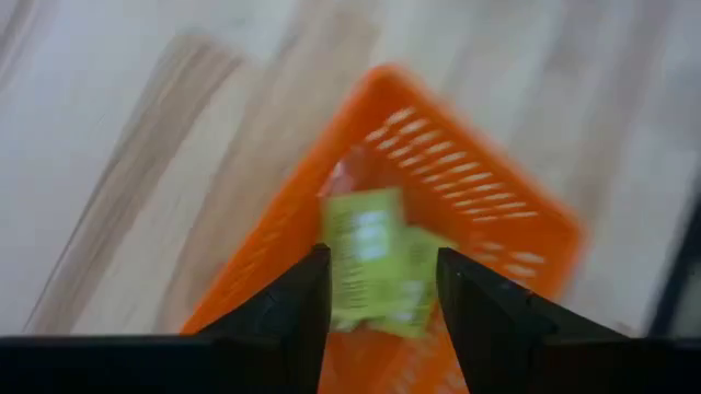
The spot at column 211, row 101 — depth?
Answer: The spot at column 211, row 101 has a depth from the camera of 0.173 metres.
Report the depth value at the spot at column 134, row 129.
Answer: Relative to the camera, the spot at column 134, row 129 sits at a depth of 0.161 metres.
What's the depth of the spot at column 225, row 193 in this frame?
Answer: The camera depth at the spot at column 225, row 193 is 0.173 metres.
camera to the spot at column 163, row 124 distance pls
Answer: Relative to the camera, the spot at column 163, row 124 sits at a depth of 0.165 metres.
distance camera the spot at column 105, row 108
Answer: The spot at column 105, row 108 lies at roughly 0.158 metres from the camera.
